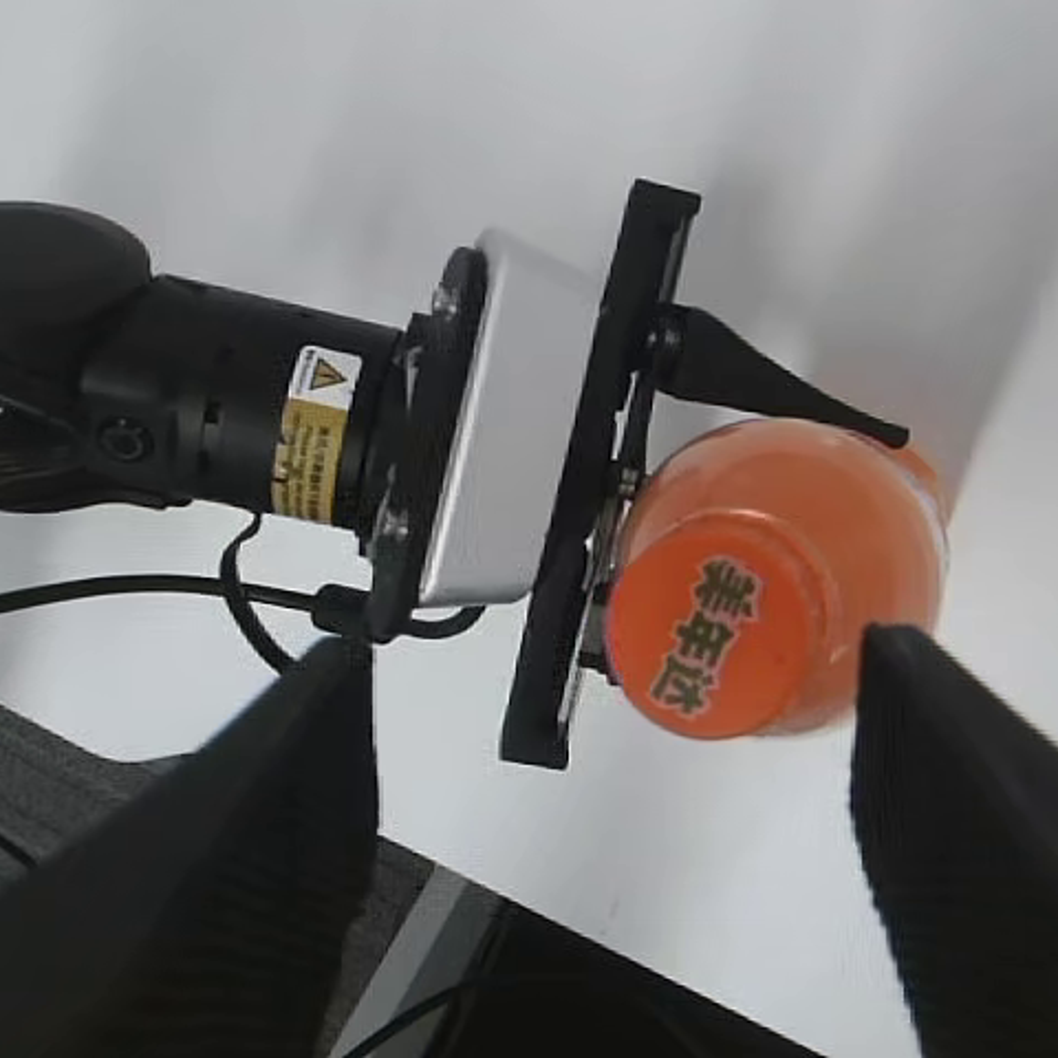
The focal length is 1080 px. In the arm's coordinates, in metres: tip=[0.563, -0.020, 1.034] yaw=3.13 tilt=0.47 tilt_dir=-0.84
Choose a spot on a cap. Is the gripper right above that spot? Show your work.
Cap: pixel (717, 624)
Going straight down, the gripper lands at: (678, 661)
Gap right in the picture ~ 0.005 m
Gap up in the picture ~ 0.005 m
Picture right, in the arm's axes = (cos(yaw), sin(yaw)) = (cos(3.13), sin(3.13)) = (-1.000, 0.012)
Picture up, in the arm's axes = (-sin(yaw), cos(yaw)) = (-0.012, -1.000)
Move = gap right * picture right + gap up * picture up = 0.005 * (-1.000, 0.012) + 0.005 * (-0.012, -1.000) = (-0.005, -0.005) m
Goal = tip + move = (0.563, -0.020) + (-0.005, -0.005) = (0.558, -0.025) m
Distance to move = sqrt((-0.005)**2 + (-0.005)**2) = 0.007 m
Lined up (within 0.02 m)? 0.007 < 0.02, so yes
